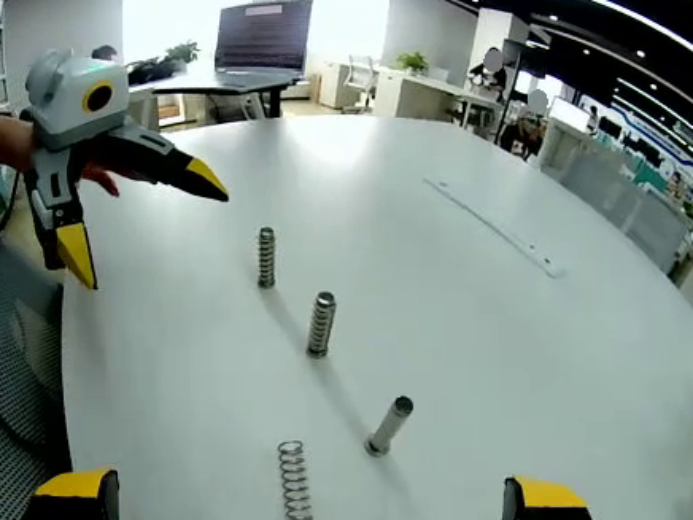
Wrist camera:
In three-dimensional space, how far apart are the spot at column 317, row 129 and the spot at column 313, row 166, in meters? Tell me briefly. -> Approximately 0.256 m.
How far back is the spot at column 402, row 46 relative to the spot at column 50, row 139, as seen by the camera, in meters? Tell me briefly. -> About 3.964 m further away.
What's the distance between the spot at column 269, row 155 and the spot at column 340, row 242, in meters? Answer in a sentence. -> I get 0.297 m.
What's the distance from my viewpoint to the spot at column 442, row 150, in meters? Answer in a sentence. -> The camera is 0.811 m from the spot at column 442, row 150.
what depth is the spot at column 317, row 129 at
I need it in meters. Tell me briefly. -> Estimated at 0.768 m.
